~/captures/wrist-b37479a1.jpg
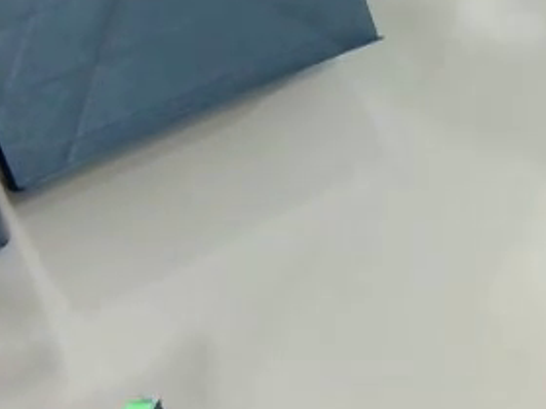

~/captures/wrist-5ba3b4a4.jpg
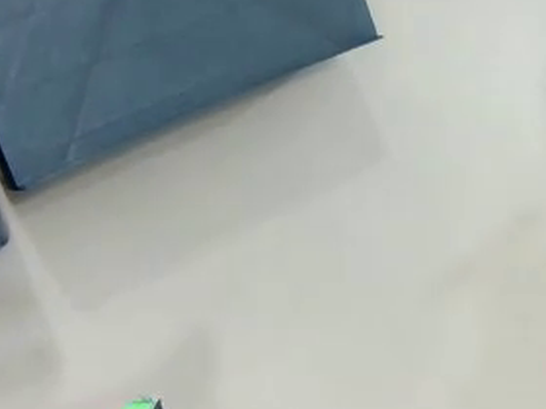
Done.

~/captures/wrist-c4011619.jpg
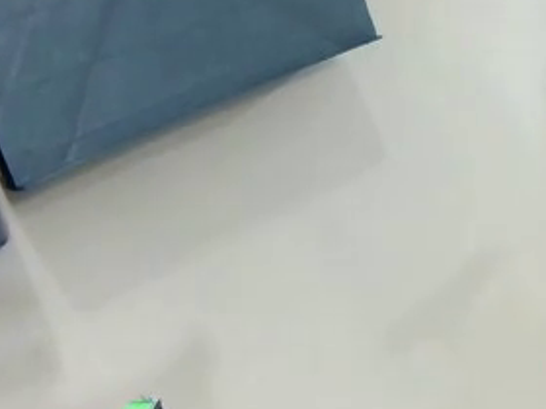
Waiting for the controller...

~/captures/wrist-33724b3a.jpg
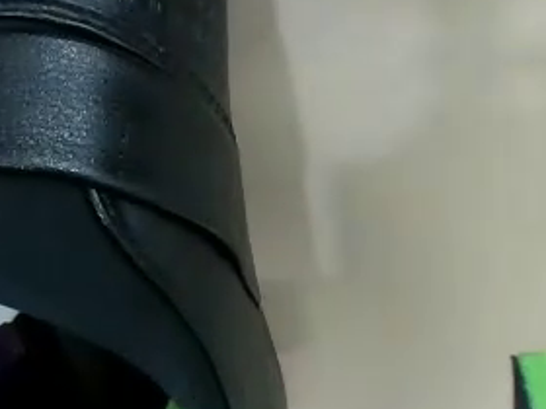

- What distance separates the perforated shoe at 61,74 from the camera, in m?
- Approx. 0.105 metres
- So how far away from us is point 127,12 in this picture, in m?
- Approx. 0.114 metres
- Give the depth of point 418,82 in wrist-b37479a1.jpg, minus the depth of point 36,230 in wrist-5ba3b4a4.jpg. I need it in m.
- 0.093 metres
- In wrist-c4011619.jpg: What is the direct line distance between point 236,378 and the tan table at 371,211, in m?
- Approx. 0.133 metres
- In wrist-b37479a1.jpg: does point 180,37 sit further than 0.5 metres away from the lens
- No
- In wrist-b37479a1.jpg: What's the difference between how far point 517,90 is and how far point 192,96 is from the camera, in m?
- Approx. 0.145 metres
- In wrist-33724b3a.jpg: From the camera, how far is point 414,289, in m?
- Approx. 0.196 metres
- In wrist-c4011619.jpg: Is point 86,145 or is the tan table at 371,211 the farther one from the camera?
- The tan table at 371,211
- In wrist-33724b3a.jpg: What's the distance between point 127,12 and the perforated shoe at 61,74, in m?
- Approx. 0.017 metres
